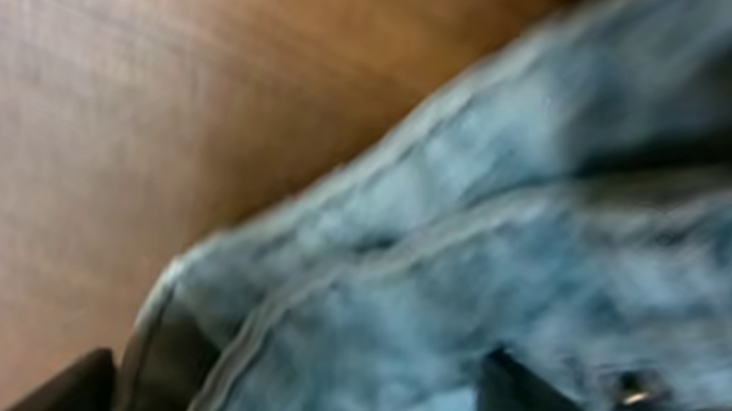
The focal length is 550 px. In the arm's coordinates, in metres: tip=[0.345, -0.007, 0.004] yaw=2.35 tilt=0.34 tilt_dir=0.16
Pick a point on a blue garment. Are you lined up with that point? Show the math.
Blue garment: at (586, 221)
Spot straight below the gripper: (298, 376)
Offset right in the image ≈ 0.033 m
Offset up in the image ≈ 0.045 m
Image right, in the arm's axes = (cos(yaw), sin(yaw)) = (cos(2.35), sin(2.35)) = (-0.703, 0.711)
Image up, in the arm's axes = (-sin(yaw), cos(yaw)) = (-0.711, -0.703)
Move = offset right * image right + offset up * image up = 0.033 * (-0.703, 0.711) + 0.045 * (-0.711, -0.703) = (-0.055, -0.008) m
Goal = tip + move = (0.345, -0.007) + (-0.055, -0.008) = (0.290, -0.015) m
Length of the move = sqrt((-0.055)^2 + (-0.008)^2) = 0.056 m
Lined up (within 0.02 m)? 0.056 >= 0.02, so no
